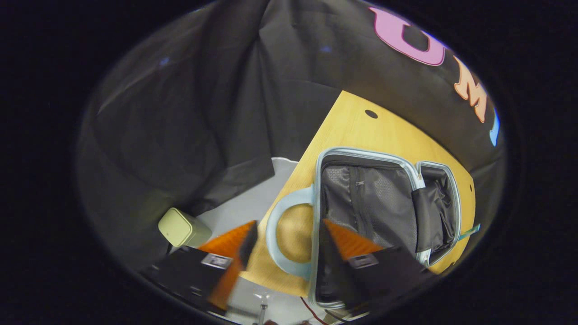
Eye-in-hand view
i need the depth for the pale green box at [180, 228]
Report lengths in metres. 0.508 m
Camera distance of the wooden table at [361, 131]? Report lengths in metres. 0.377 m
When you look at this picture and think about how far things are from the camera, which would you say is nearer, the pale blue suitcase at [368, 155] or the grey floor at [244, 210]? the pale blue suitcase
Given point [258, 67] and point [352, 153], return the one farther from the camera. point [258, 67]
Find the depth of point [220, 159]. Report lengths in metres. 0.614 m
